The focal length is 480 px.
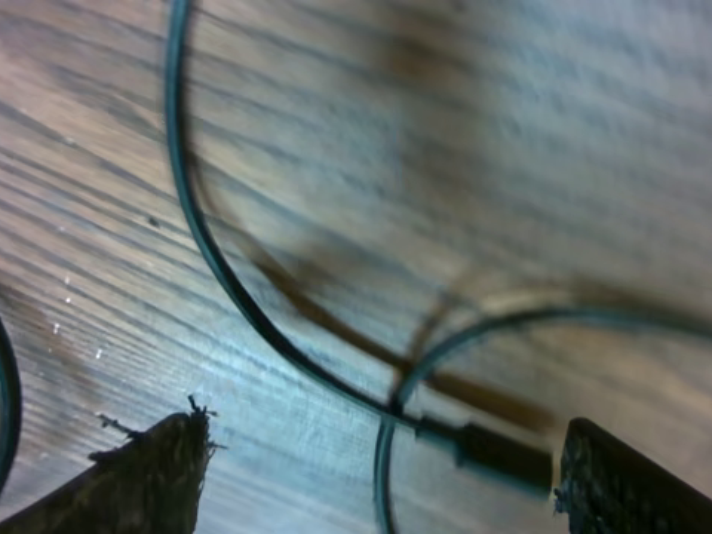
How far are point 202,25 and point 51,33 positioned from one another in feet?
0.114

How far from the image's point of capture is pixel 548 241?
107 millimetres

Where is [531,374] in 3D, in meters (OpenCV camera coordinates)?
(0.044, 0.027, 0.118)

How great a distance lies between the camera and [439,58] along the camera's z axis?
0.099 m

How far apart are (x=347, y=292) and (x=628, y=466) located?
6.9 centimetres

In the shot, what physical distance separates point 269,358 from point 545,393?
0.236 ft

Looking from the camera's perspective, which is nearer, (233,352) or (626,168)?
(626,168)

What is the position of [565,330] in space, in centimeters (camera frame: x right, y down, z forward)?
(5.1, 1.5, 11.3)

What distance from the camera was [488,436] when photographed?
12.6cm

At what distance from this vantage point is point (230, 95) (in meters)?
0.108

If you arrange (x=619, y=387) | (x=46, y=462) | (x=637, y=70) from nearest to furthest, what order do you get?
(x=637, y=70) → (x=619, y=387) → (x=46, y=462)

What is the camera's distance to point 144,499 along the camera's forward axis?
0.073 metres

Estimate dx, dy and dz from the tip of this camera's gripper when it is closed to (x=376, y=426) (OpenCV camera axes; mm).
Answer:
(-1, 9, 36)

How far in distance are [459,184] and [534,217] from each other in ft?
0.061

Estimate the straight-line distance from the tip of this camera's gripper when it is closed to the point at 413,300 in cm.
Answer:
3.5

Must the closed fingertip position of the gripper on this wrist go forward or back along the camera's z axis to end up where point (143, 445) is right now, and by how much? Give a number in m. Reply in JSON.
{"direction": "back", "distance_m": 0.017}

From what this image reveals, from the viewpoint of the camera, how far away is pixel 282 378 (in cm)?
13.0

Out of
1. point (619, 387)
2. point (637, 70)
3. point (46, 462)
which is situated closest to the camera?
point (637, 70)

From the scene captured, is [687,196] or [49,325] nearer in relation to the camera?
[687,196]

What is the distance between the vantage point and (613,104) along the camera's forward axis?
0.096 m

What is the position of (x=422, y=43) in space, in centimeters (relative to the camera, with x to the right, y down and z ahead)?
(1.4, -4.6, 9.8)

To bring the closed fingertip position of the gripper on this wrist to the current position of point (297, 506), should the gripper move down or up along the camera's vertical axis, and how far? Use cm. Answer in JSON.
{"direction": "down", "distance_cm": 3.6}

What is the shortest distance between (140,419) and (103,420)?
1.2cm

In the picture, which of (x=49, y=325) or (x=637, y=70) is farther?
(x=49, y=325)

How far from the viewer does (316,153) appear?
0.357ft

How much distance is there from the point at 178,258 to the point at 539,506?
0.118 meters

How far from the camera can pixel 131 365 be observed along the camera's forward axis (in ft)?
0.444
